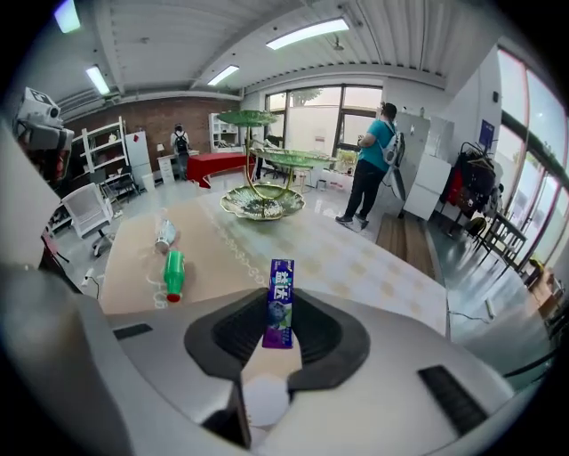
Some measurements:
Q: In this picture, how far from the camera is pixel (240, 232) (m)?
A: approx. 0.323 m
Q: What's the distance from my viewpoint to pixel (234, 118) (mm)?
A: approx. 270 mm
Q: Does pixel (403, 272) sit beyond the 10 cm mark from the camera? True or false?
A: true
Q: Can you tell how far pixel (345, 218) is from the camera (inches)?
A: approx. 72.9 in
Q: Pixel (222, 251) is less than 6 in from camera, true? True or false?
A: false
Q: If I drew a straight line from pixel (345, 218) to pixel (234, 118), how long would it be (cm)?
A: approx. 190.1 cm
